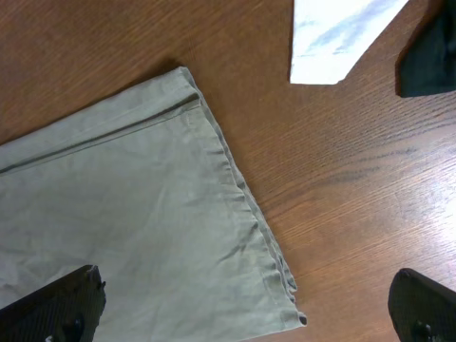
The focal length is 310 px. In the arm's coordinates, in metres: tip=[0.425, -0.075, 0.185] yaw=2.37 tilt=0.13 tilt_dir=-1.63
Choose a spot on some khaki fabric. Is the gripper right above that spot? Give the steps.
Khaki fabric: at (114, 193)
Spot straight below the gripper: (266, 139)
Gap right in the picture ≈ -0.155 m
Gap up in the picture ≈ -0.062 m
Picture right, in the arm's axes = (cos(yaw), sin(yaw)) = (cos(2.37), sin(2.37)) = (-0.717, 0.697)
Picture up, in the arm's axes = (-sin(yaw), cos(yaw)) = (-0.697, -0.717)
Move = gap right * picture right + gap up * picture up = -0.155 * (-0.717, 0.697) + (-0.062) * (-0.697, -0.717) = (0.154, -0.064) m
Goal = tip + move = (0.425, -0.075) + (0.154, -0.064) = (0.579, -0.139) m
Distance to move = sqrt(0.154^2 + (-0.064)^2) = 0.167 m
Lined up (within 0.02 m)? 0.167 >= 0.02, so no
